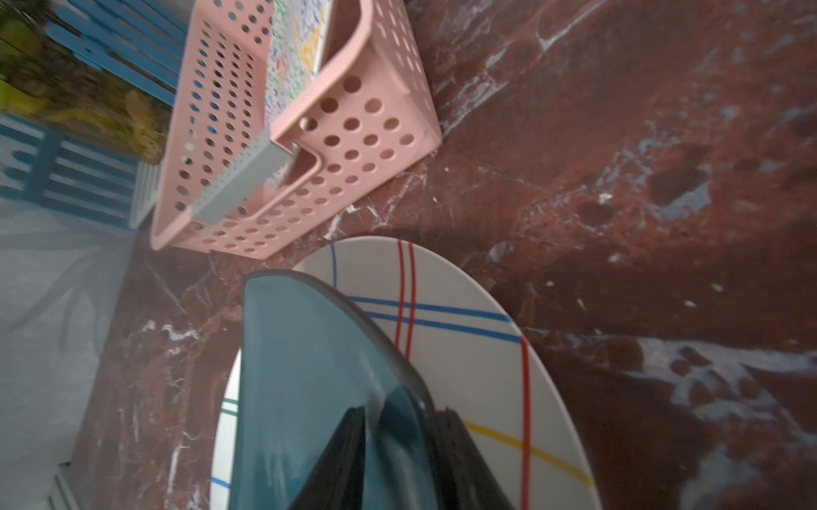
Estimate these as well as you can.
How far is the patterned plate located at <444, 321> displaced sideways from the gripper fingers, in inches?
right: 0.7 in
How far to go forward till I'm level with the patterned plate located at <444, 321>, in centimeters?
5.5 cm
